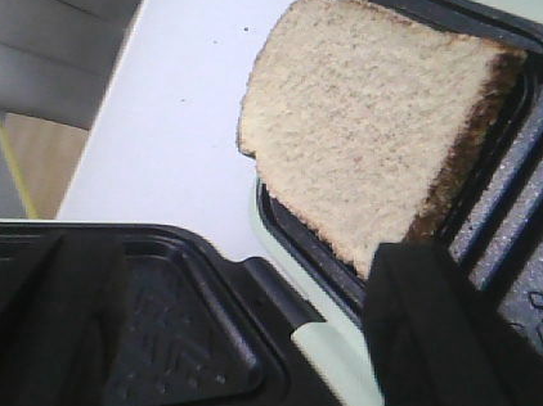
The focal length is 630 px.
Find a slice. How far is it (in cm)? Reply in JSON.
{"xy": [369, 107], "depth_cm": 27.8}
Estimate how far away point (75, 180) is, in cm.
69.0
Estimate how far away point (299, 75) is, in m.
0.321
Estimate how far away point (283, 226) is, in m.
0.324
